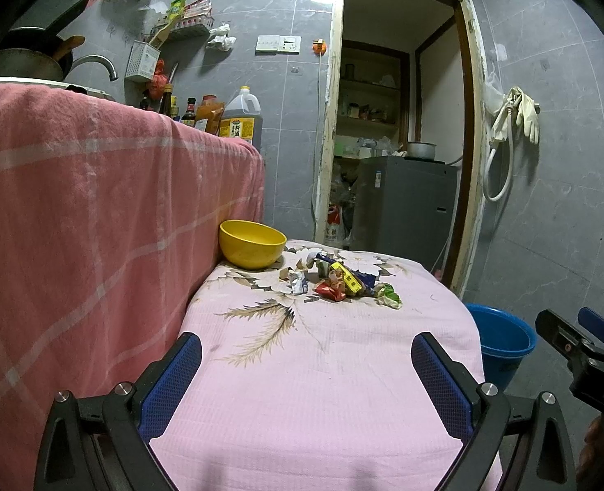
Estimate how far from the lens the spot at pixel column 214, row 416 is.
About 174 mm.
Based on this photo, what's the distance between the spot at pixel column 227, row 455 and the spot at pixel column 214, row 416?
About 40 mm.
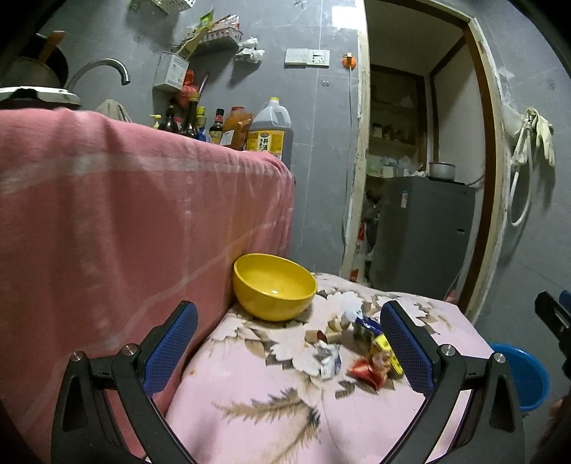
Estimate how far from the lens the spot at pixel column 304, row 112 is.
About 697 mm.
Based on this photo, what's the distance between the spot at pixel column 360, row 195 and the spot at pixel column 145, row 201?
About 731 mm.
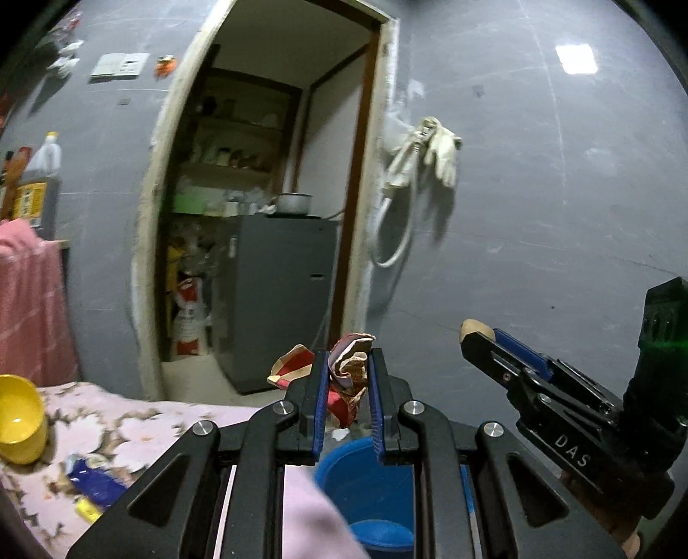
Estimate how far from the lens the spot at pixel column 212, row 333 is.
About 1466 mm.
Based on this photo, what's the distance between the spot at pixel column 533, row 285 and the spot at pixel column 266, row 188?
About 1931 mm.
